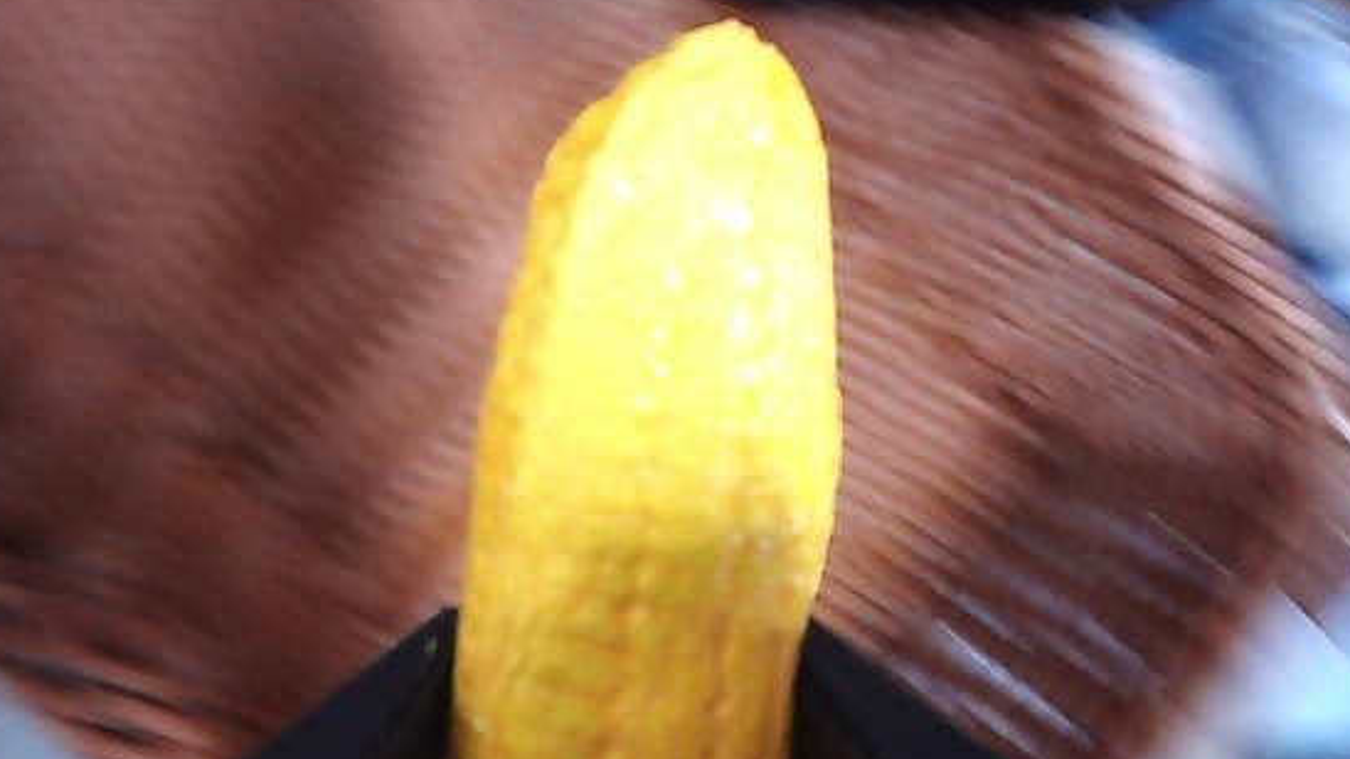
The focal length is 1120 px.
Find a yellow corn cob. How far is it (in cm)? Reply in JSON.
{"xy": [658, 452], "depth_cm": 11.0}
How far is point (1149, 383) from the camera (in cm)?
26.7
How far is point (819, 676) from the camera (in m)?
0.12
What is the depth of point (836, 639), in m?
0.13
